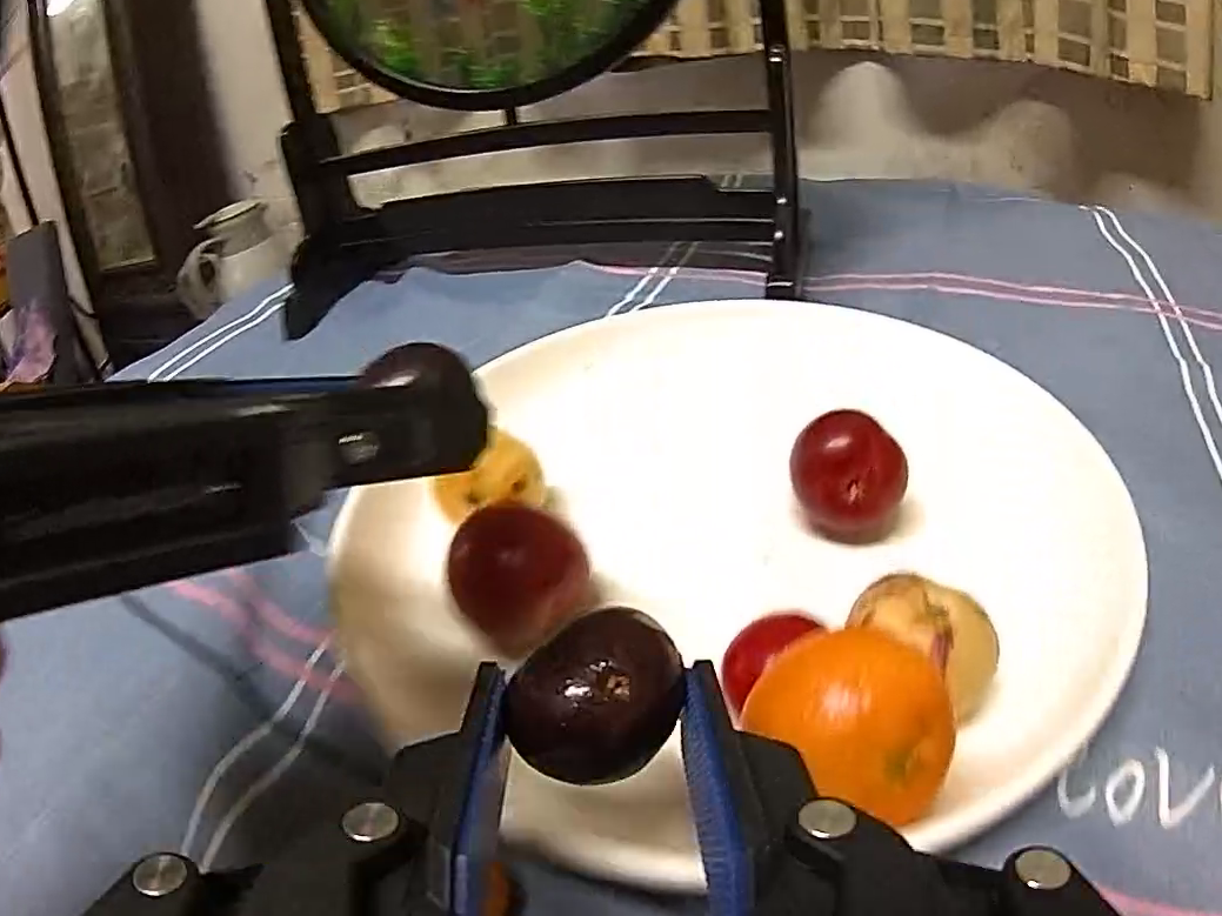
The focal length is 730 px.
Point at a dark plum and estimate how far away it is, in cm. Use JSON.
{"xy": [594, 701], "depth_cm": 10.5}
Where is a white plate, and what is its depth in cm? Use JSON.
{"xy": [666, 420], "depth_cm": 29.1}
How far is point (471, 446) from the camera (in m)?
0.147
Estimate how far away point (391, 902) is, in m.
0.065
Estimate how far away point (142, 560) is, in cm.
6.4
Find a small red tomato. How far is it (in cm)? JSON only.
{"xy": [848, 468], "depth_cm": 21.0}
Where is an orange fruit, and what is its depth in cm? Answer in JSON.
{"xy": [855, 701], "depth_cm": 12.6}
